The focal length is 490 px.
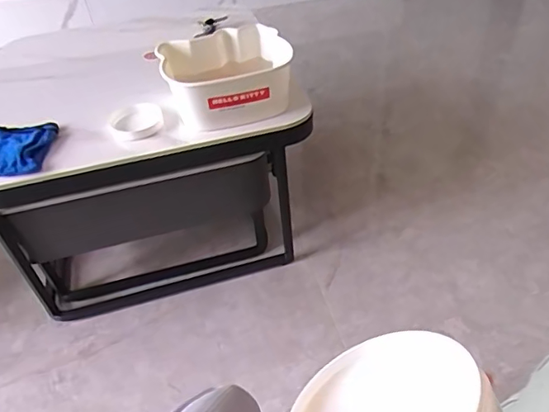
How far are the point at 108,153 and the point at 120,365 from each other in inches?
18.49

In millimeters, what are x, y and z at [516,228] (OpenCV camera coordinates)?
(652, 60, 1293)

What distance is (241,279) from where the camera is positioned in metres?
1.23

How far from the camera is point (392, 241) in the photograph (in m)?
1.29

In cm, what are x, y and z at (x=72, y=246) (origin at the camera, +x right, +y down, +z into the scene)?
(-42.8, 8.6, 105.1)

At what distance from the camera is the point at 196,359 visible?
1114 mm

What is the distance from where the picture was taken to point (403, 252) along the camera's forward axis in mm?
1266

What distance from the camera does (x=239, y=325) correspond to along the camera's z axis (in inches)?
45.70

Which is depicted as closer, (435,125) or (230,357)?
(230,357)

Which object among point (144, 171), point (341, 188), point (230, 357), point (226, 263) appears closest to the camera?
point (144, 171)

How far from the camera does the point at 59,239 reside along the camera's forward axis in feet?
3.40

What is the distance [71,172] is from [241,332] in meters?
0.52

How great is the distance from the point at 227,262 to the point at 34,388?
19.92 inches

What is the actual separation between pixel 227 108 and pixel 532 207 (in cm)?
90.0

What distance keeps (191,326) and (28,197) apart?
1.481 feet

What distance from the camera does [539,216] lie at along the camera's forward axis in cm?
130.2

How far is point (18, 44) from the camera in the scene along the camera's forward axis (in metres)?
1.71

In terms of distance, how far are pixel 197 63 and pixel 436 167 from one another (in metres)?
0.98

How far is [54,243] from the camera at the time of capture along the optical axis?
103.5cm

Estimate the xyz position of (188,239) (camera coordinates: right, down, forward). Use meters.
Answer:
(-0.224, 0.087, 1.290)

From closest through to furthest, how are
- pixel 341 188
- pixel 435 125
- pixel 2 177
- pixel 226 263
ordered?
pixel 2 177 → pixel 226 263 → pixel 341 188 → pixel 435 125

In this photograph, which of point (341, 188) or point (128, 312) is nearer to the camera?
point (128, 312)

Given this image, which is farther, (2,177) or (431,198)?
(431,198)
